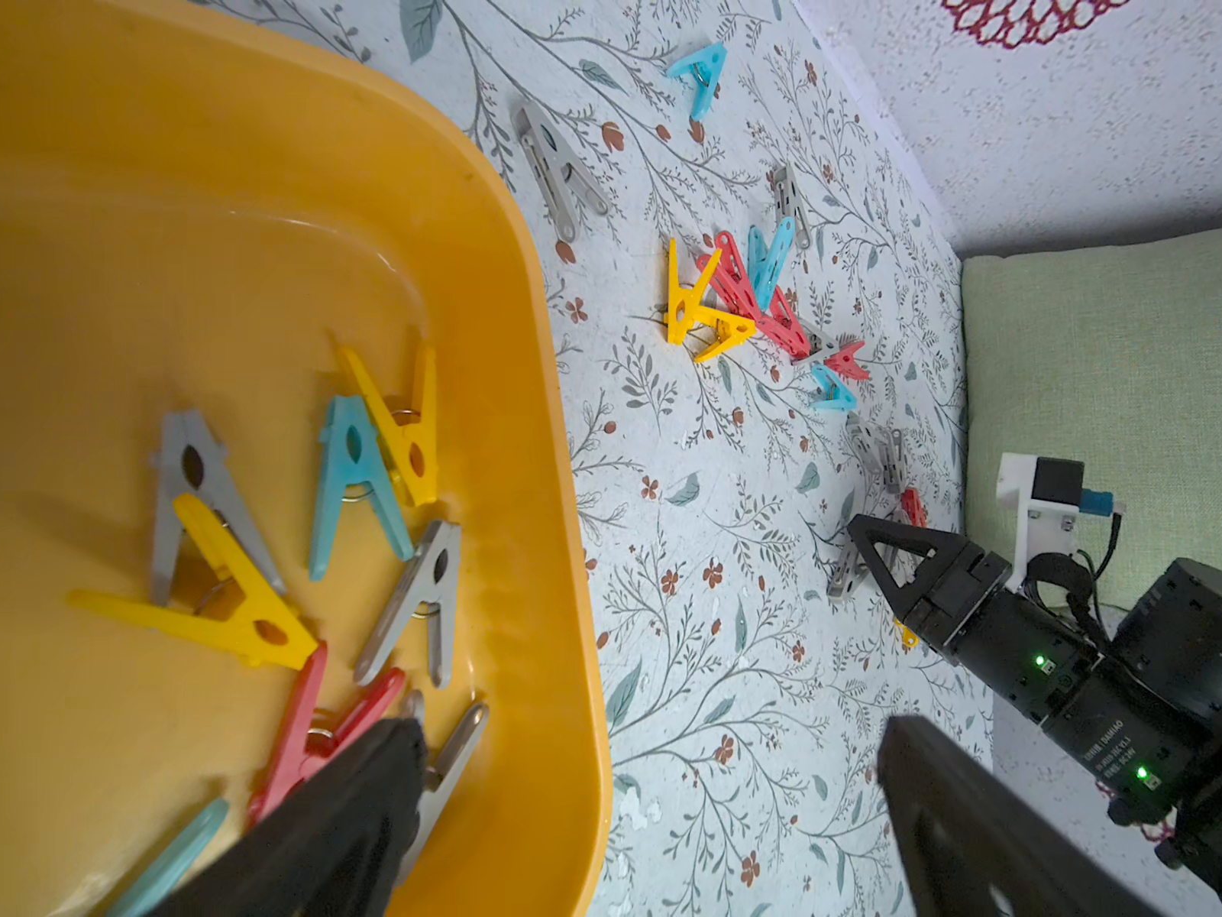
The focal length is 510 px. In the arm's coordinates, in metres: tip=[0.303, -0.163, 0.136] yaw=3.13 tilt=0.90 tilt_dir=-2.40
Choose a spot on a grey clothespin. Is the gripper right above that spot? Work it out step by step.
Grey clothespin: pixel (189, 463)
Spot straight below the gripper: (432, 632)
Gap right in the picture ≈ -0.068 m
Gap up in the picture ≈ 0.054 m
Picture right, in the arm's axes = (cos(yaw), sin(yaw)) = (cos(3.13), sin(3.13)) = (-1.000, 0.012)
Picture up, in the arm's axes = (-sin(yaw), cos(yaw)) = (-0.012, -1.000)
Move = gap right × picture right + gap up × picture up = -0.068 × (-1.000, 0.012) + 0.054 × (-0.012, -1.000) = (0.067, -0.055) m
Goal = tip + move = (0.303, -0.163) + (0.067, -0.055) = (0.370, -0.218) m
Distance to move = √(0.067² + (-0.055)²) = 0.087 m
Lined up (within 0.02 m)? 0.087 ≥ 0.02, so no
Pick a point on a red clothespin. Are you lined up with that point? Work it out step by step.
Red clothespin: pixel (305, 750)
Spot straight below the gripper: (432, 632)
Gap right in the picture ≈ -0.036 m
Gap up in the picture ≈ -0.026 m
Picture right, in the arm's axes = (cos(yaw), sin(yaw)) = (cos(3.13), sin(3.13)) = (-1.000, 0.012)
Picture up, in the arm's axes = (-sin(yaw), cos(yaw)) = (-0.012, -1.000)
Move = gap right × picture right + gap up × picture up = -0.036 × (-1.000, 0.012) + (-0.026) × (-0.012, -1.000) = (0.036, 0.026) m
Goal = tip + move = (0.303, -0.163) + (0.036, 0.026) = (0.339, -0.137) m
Distance to move = √(0.036² + 0.026²) = 0.044 m
Lined up (within 0.02 m)? 0.044 ≥ 0.02, so no
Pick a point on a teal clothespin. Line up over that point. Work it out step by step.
Teal clothespin: pixel (351, 441)
Spot straight below the gripper: (432, 632)
Gap right in the picture ≈ -0.028 m
Gap up in the picture ≈ 0.064 m
Picture right, in the arm's axes = (cos(yaw), sin(yaw)) = (cos(3.13), sin(3.13)) = (-1.000, 0.012)
Picture up, in the arm's axes = (-sin(yaw), cos(yaw)) = (-0.012, -1.000)
Move = gap right × picture right + gap up × picture up = -0.028 × (-1.000, 0.012) + 0.064 × (-0.012, -1.000) = (0.027, -0.064) m
Goal = tip + move = (0.303, -0.163) + (0.027, -0.064) = (0.330, -0.227) m
Distance to move = √(0.027² + (-0.064)²) = 0.069 m
Lined up before moving (within 0.02 m)? 0.069 ≥ 0.02, so no
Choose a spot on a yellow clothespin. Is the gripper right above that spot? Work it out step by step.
Yellow clothespin: pixel (244, 622)
Spot straight below the gripper: (432, 632)
Gap right in the picture ≈ -0.053 m
Gap up in the picture ≈ 0.012 m
Picture right, in the arm's axes = (cos(yaw), sin(yaw)) = (cos(3.13), sin(3.13)) = (-1.000, 0.012)
Picture up, in the arm's axes = (-sin(yaw), cos(yaw)) = (-0.012, -1.000)
Move = gap right × picture right + gap up × picture up = -0.053 × (-1.000, 0.012) + 0.012 × (-0.012, -1.000) = (0.053, -0.013) m
Goal = tip + move = (0.303, -0.163) + (0.053, -0.013) = (0.356, -0.176) m
Distance to move = √(0.053² + (-0.013)²) = 0.055 m
Lined up (within 0.02 m)? 0.055 ≥ 0.02, so no
